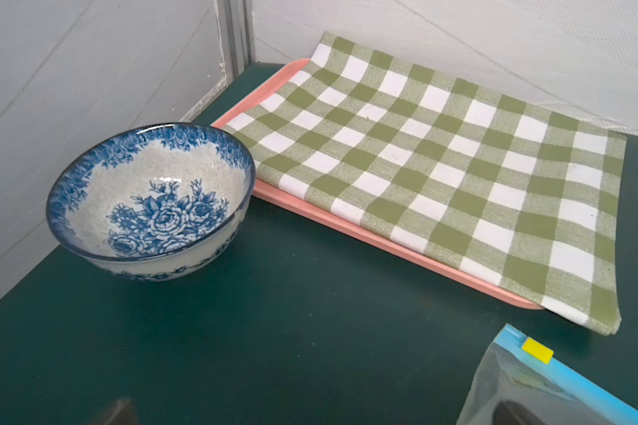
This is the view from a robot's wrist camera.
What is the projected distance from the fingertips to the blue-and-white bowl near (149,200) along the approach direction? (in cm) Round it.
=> 17 cm from the fingertips.
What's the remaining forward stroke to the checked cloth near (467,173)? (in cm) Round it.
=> The checked cloth near (467,173) is 22 cm ahead.
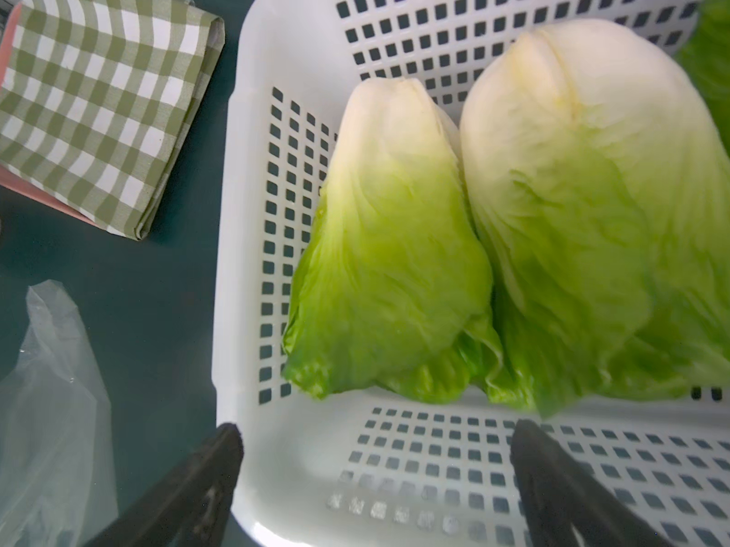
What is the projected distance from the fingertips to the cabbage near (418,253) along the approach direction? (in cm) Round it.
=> 5 cm from the fingertips.
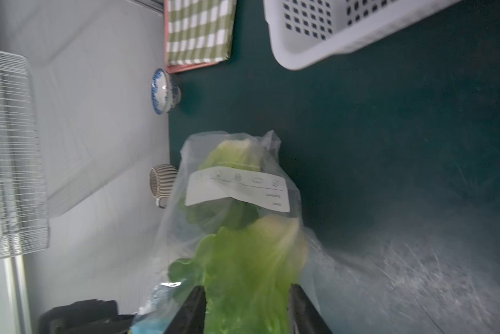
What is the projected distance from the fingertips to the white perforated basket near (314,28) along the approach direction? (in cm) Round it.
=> 24 cm from the fingertips.
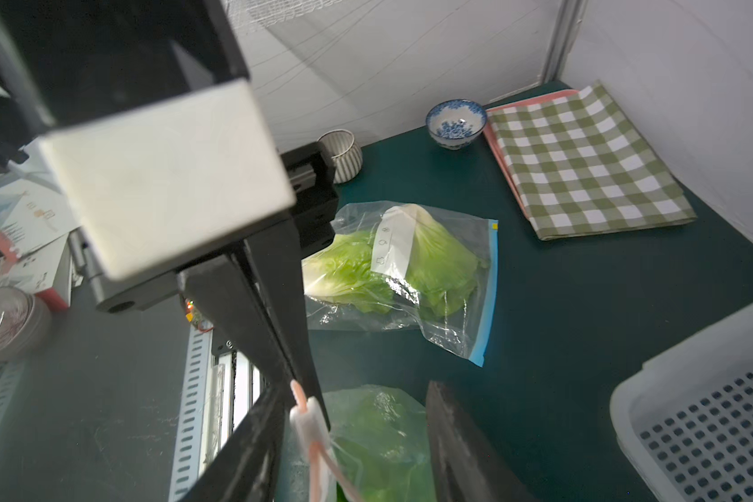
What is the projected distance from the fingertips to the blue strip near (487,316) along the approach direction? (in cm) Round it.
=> 29 cm from the fingertips.
